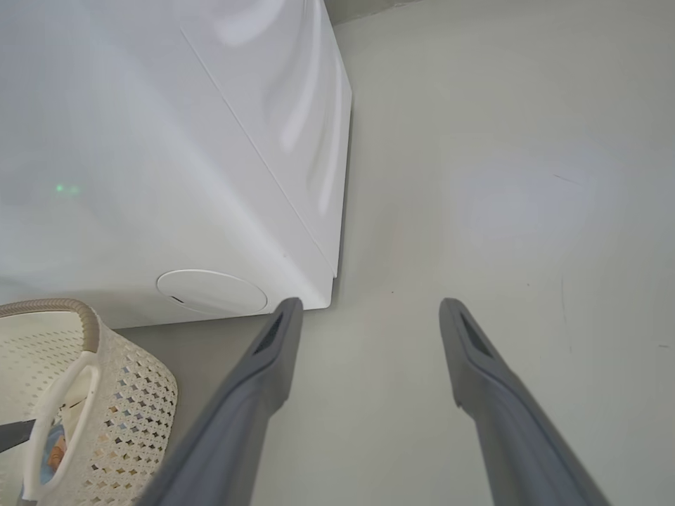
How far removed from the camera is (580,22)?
1.637 ft

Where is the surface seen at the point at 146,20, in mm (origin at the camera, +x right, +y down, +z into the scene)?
(-91, -111, 164)

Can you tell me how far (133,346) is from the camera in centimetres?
34.4

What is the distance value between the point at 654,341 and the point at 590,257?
0.090 meters

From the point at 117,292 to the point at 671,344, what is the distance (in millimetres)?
509

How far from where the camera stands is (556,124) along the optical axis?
1.363 ft

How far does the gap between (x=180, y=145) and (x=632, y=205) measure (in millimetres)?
412

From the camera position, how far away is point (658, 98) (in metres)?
0.380

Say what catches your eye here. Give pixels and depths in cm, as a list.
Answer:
- basket (136,393): 32.6 cm
- washing machine (156,140): 19.1 cm

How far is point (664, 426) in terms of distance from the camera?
0.739 ft

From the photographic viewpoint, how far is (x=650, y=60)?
1.362 feet

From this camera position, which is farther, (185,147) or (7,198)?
(7,198)

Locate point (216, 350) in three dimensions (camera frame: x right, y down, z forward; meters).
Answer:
(-0.141, 0.116, 0.414)

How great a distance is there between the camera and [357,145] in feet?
1.725

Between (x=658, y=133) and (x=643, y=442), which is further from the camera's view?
(x=658, y=133)

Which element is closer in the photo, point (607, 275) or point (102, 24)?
point (102, 24)

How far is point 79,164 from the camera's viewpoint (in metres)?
0.211

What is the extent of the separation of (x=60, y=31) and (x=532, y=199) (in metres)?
0.410
